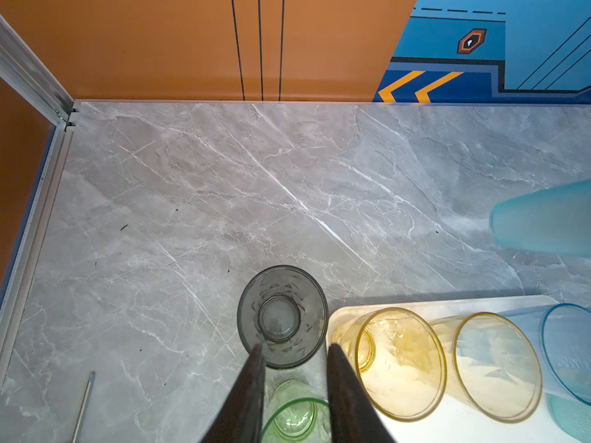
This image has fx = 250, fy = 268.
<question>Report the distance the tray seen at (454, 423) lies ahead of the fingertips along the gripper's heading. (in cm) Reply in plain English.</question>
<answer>The tray seen at (454, 423) lies ahead of the gripper tips, along the gripper axis, by 11.4 cm.</answer>
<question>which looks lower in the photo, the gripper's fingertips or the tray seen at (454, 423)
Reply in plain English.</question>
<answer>The tray seen at (454, 423) is lower in the photo.</answer>
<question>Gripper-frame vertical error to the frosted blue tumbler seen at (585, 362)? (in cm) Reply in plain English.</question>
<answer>In the gripper frame, the vertical correction needed to align with the frosted blue tumbler seen at (585, 362) is 15.3 cm down.</answer>
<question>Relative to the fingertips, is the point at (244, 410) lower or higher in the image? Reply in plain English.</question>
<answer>In the image, the point at (244, 410) appears lower than the fingertips.</answer>
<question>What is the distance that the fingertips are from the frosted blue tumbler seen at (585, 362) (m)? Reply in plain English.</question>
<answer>Right now, the frosted blue tumbler seen at (585, 362) is 0.352 m from the gripper tips.</answer>
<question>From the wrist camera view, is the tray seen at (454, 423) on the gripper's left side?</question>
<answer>Nope.</answer>
